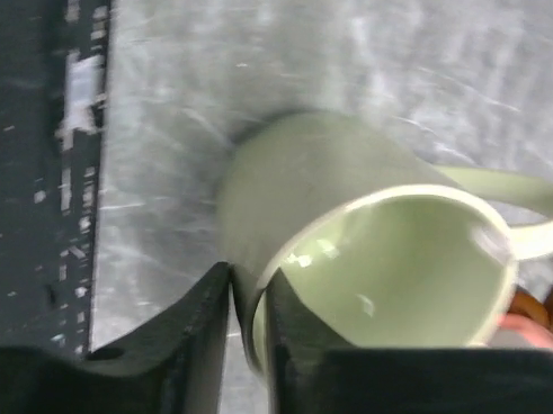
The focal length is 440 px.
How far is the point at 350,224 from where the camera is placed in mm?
208

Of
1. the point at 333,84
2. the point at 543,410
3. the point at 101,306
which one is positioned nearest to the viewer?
the point at 543,410

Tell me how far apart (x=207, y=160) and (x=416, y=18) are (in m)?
0.10

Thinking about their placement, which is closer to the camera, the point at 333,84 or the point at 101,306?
the point at 333,84

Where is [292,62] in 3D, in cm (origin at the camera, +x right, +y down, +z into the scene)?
(0.6, -5.9, 18.1)

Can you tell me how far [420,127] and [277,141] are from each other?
7.8 centimetres

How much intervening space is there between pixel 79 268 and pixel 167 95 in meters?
0.09

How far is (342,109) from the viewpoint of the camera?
0.20 meters

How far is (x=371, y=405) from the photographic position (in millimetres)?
32

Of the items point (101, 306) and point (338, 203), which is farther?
point (101, 306)

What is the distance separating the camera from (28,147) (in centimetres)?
17.0

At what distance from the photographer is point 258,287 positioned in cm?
12.4

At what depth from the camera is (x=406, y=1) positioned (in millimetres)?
181

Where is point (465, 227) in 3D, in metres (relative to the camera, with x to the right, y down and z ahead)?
(0.065, 0.007, 0.154)

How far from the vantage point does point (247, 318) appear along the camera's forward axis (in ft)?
0.43

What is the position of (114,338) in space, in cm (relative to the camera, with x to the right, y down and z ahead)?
(-8.5, 6.9, 22.7)

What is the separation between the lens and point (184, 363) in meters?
0.09

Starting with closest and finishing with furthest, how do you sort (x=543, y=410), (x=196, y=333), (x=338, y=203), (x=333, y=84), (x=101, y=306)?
(x=543, y=410) → (x=196, y=333) → (x=338, y=203) → (x=333, y=84) → (x=101, y=306)

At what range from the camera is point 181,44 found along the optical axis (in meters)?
0.17

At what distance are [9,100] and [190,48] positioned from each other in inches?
2.74

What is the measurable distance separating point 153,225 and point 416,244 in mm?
115

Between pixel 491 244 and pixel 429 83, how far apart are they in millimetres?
86

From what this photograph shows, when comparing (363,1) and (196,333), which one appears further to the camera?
(363,1)
